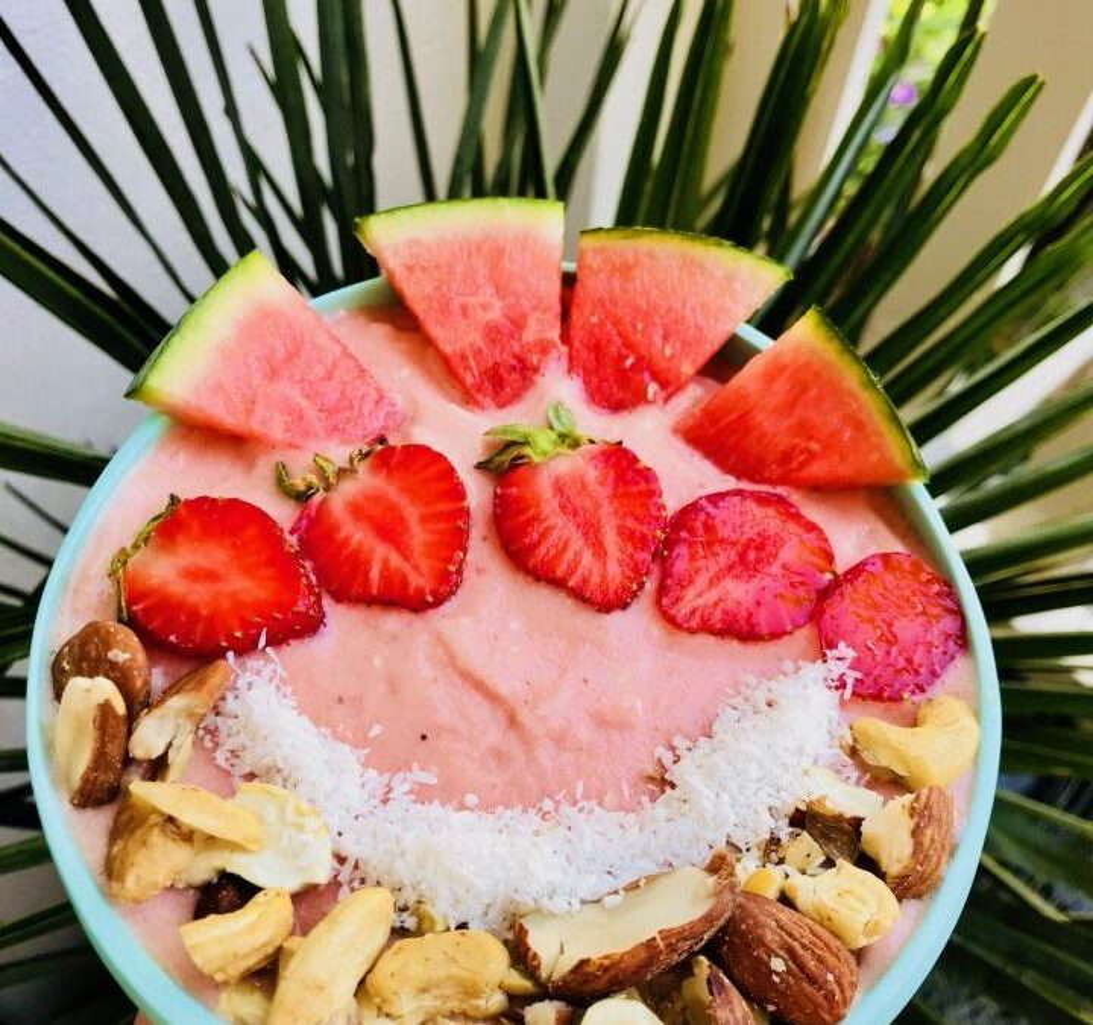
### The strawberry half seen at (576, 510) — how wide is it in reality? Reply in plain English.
Width-wise, the strawberry half seen at (576, 510) comes in at 2.6 centimeters.

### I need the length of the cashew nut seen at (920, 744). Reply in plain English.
At its longest, the cashew nut seen at (920, 744) measures roughly 1.9 centimeters.

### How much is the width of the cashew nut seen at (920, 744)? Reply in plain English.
The span of the cashew nut seen at (920, 744) from edge to edge is 1.2 centimeters.

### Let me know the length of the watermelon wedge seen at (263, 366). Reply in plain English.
The true length of the watermelon wedge seen at (263, 366), not its pixel size, is 4.2 centimeters.

